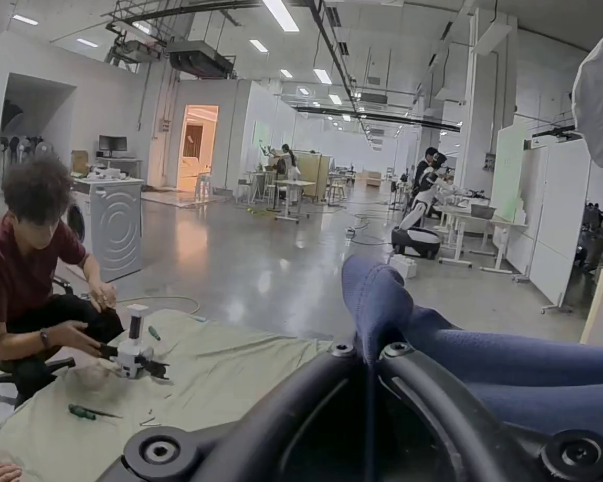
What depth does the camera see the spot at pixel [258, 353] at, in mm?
1047 mm
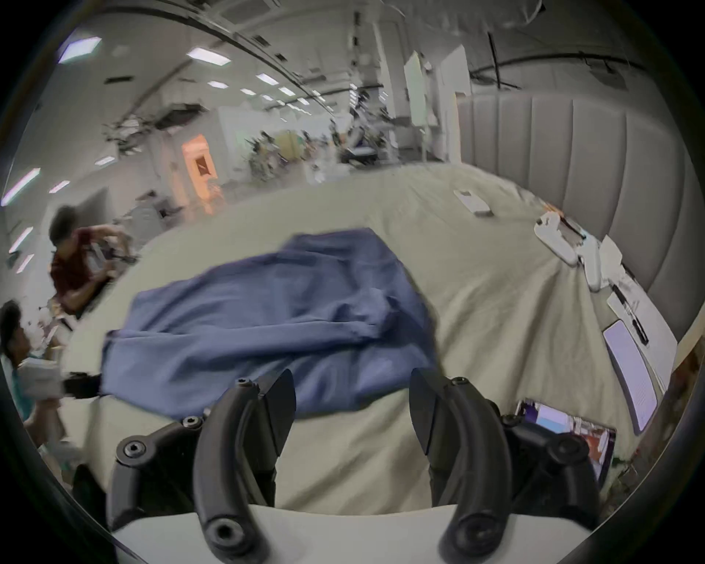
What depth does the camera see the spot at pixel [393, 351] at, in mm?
169 mm
